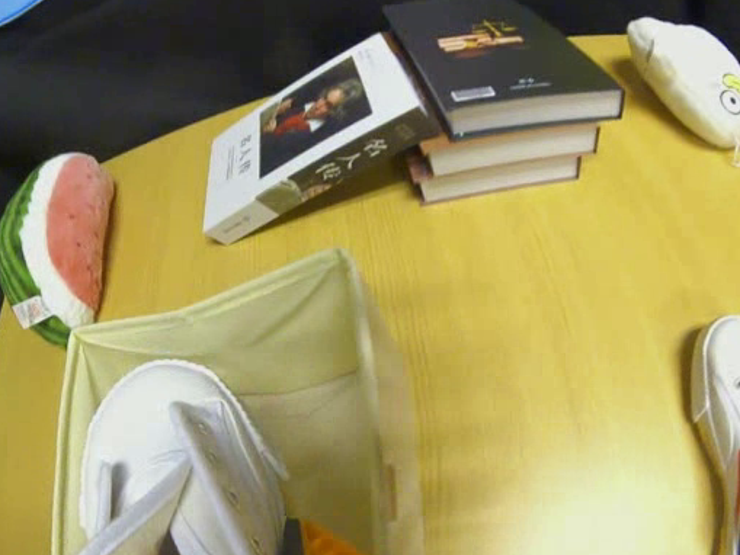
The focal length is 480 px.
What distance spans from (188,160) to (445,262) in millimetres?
405

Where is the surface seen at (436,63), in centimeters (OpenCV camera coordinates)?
(7.1, -23.0, 40.3)

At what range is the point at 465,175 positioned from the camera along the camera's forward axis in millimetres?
433

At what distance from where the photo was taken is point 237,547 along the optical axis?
0.303 feet

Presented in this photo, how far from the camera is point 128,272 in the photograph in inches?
20.94

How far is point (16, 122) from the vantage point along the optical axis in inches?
22.74

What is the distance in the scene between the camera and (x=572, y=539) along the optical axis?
281 mm

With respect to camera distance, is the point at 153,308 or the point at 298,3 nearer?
the point at 153,308

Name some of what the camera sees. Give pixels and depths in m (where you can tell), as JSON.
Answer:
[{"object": "watermelon-slice plush", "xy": [55, 244], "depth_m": 0.443}, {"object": "small white plush", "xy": [697, 79]}, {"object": "wooden table", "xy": [540, 375], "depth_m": 0.355}, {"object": "white canvas shoe", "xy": [183, 480]}, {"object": "storage box", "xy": [351, 355]}]

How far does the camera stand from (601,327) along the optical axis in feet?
1.190

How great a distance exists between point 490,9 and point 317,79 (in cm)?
22.9

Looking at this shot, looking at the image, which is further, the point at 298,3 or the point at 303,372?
the point at 298,3

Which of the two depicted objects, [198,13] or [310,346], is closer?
[310,346]

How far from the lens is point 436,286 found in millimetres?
419

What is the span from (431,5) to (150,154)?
47.6 cm

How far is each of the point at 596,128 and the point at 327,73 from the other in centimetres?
28.3

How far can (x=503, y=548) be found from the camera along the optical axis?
0.955 ft

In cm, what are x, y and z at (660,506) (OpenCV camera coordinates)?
(23.6, 18.2, 27.3)
